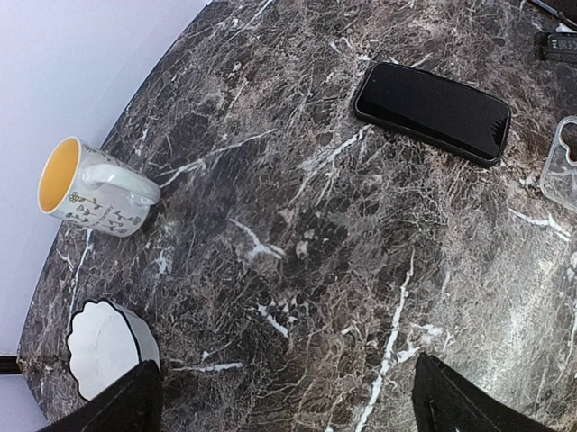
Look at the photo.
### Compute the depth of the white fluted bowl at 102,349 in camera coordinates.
about 31.7 centimeters

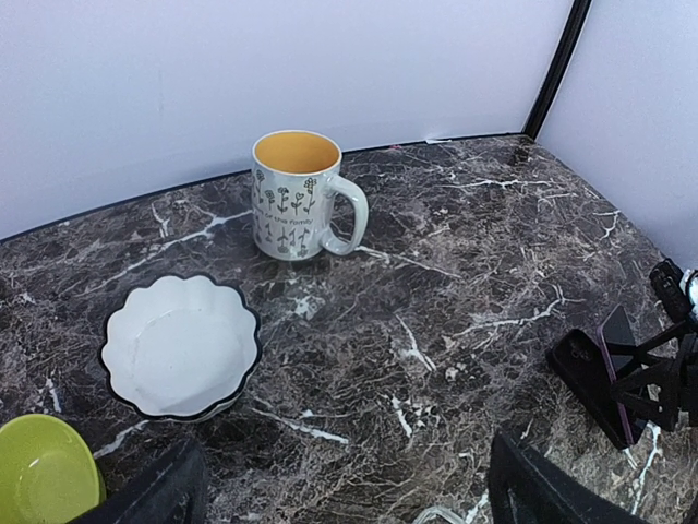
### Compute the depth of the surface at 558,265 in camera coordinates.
about 47.8 centimeters

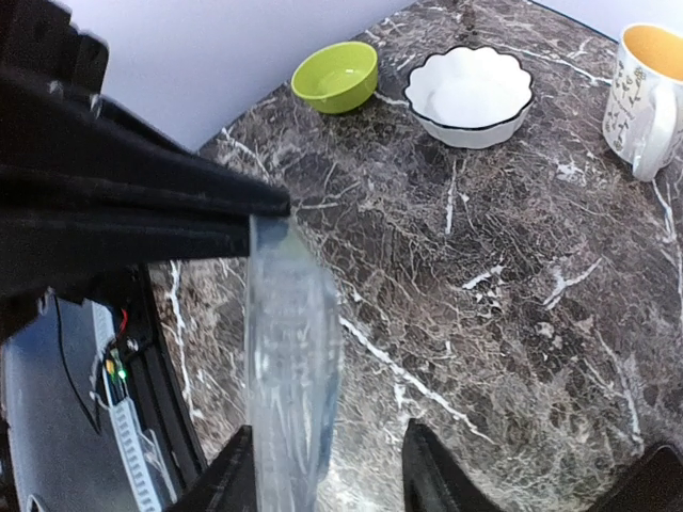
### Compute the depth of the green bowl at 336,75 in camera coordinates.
about 45.3 centimeters

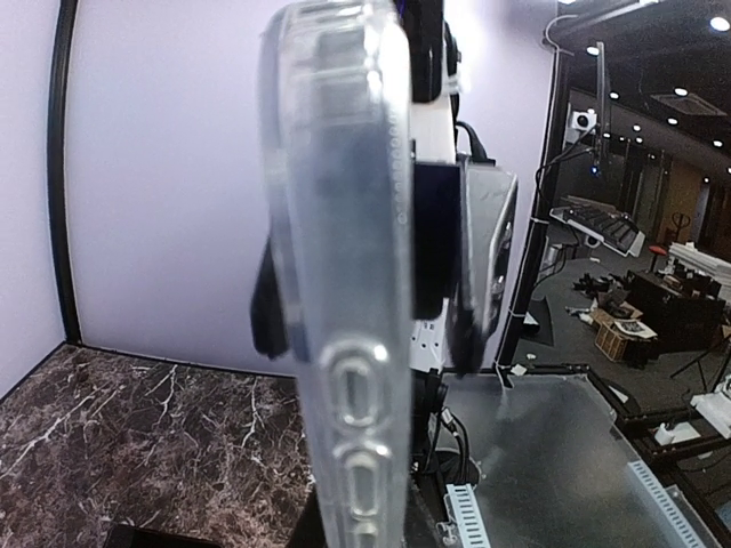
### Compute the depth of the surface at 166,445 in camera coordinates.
about 52.2 centimeters

